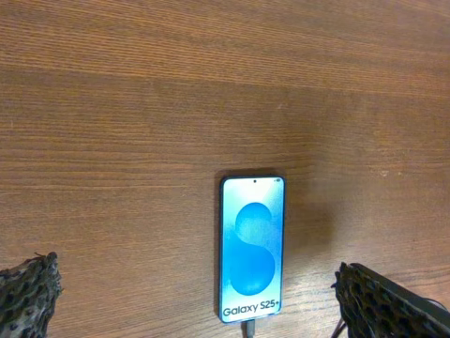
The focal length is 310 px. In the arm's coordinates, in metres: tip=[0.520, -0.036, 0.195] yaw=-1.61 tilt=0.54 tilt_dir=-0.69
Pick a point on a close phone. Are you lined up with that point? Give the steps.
Close phone: pixel (253, 195)
Where the gripper would land: (128, 196)
Error right in the image: about 0.128 m
Error up in the image: about -0.002 m
Image right, in the arm's axes = (cos(yaw), sin(yaw)) = (cos(-1.61), sin(-1.61)) = (-0.039, -0.999)
Image up, in the arm's axes = (-sin(yaw), cos(yaw)) = (0.999, -0.039)
Move = error right * image right + error up * image up = 0.128 * (-0.039, -0.999) + (-0.002) * (0.999, -0.039) = (-0.007, -0.128) m
New position = tip + move = (0.520, -0.036) + (-0.007, -0.128) = (0.513, -0.164) m
Distance to move = sqrt((-0.007)^2 + (-0.128)^2) = 0.128 m
Lined up (within 0.02 m)? 0.128 >= 0.02, so no
